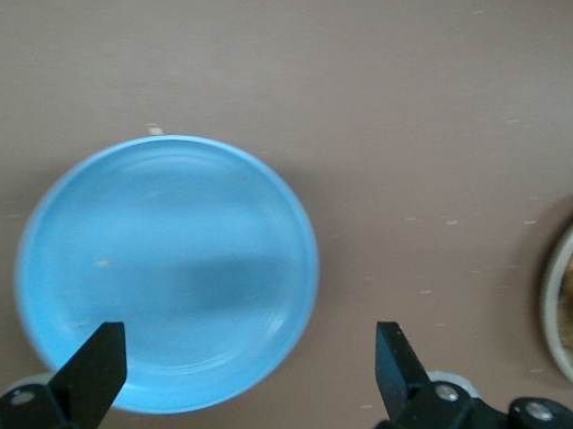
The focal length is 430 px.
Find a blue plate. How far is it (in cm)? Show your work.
Location: (177, 237)
Endpoints: (44, 197), (292, 346)
Span in the image = sqrt((292 - 44)**2 + (346 - 197)**2) = 289 px
Physical span ~ 20.1 cm
Distance = focal length * physical span / span in the image = 430 * 20.1 / 289 = 29.9 cm
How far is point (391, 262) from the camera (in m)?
0.354
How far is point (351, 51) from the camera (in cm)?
32.8
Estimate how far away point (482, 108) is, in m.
0.357
